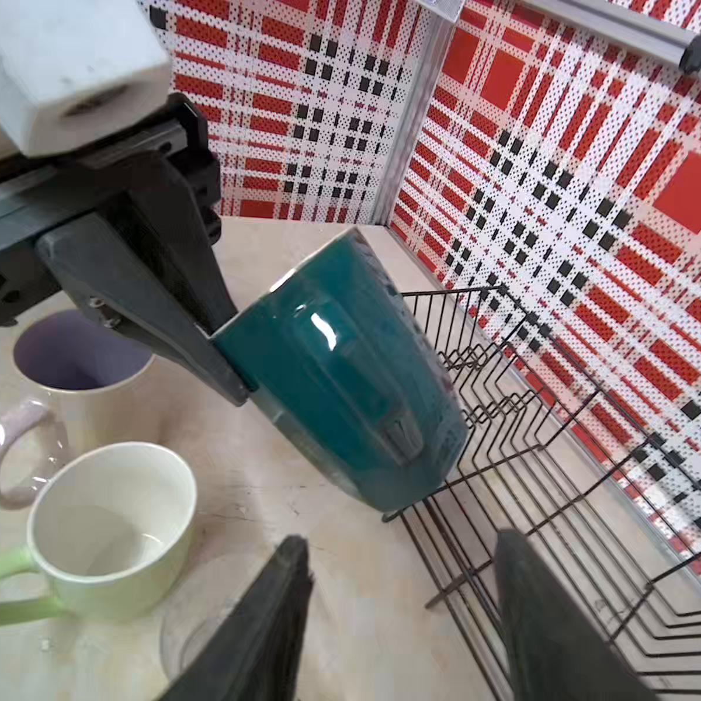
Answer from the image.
Adding atmospheric haze in post, where far objects fade toward gray, which of the mug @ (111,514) or the dark teal cup would fade more toward gray?
the mug
If the image were mirrored left-to-right, which side would the dark teal cup be on relative to the mug, right or left?
left
With sorted(objs, key=lambda o: -o.x), would the mug appear after or before a detection at the image's centre column?
after
Is `depth(the mug) - depth(the dark teal cup)` negative or positive?
positive
Rejecting the object shown higher in the frame, which of the dark teal cup or the mug would be chosen?
the mug
